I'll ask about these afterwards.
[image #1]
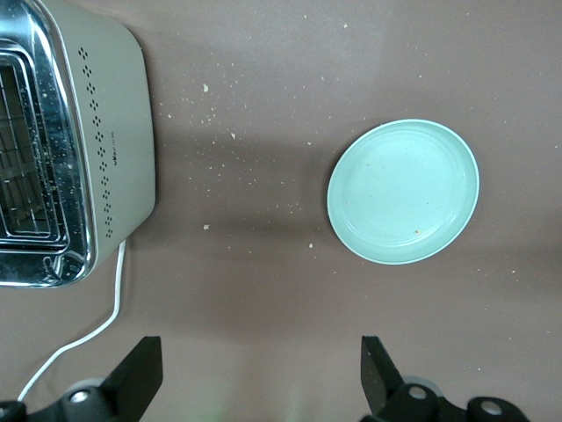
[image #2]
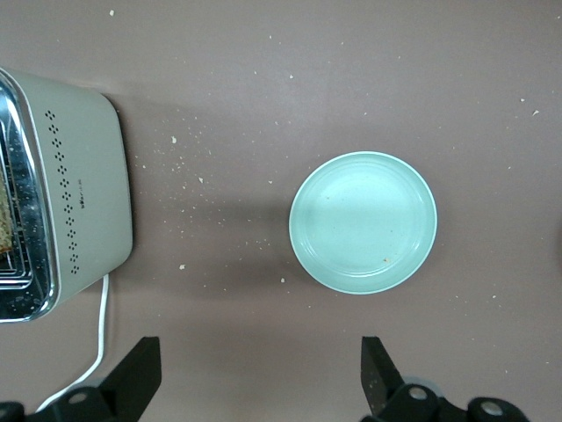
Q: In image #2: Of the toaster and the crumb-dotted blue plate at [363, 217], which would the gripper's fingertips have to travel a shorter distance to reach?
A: The toaster.
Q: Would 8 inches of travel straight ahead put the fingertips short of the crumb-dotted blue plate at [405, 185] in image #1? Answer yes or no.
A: Yes.
